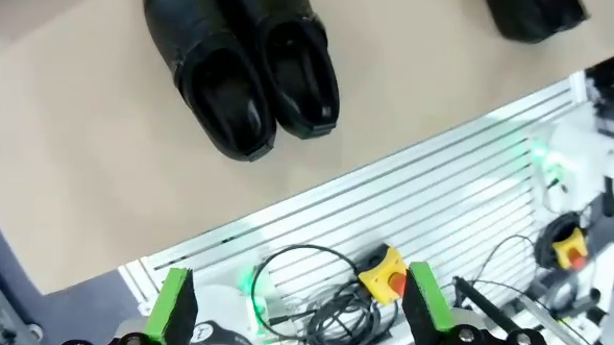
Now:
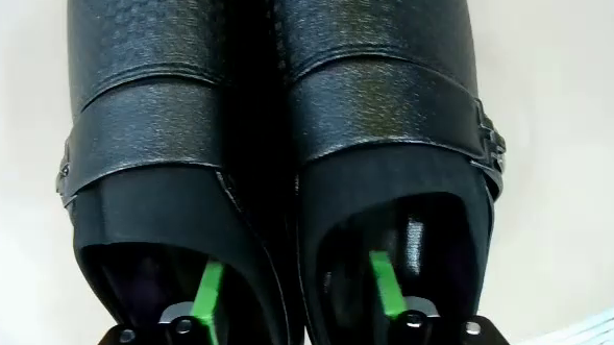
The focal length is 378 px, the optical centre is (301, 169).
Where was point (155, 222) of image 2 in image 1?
[218, 50]
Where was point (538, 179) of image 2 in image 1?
[370, 45]
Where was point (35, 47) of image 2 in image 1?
[121, 40]
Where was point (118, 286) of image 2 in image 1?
[201, 92]
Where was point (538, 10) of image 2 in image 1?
out of view
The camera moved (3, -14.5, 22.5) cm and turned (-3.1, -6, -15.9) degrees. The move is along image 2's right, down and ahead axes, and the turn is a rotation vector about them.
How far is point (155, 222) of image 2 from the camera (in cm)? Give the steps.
Match in image 1: (218, 50)
Lens distortion: too large to triangulate
Depth ≈ 8.8 cm
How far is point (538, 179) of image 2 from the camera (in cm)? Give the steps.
Match in image 1: (370, 45)
Lens distortion: too large to triangulate
Depth ≈ 19.3 cm
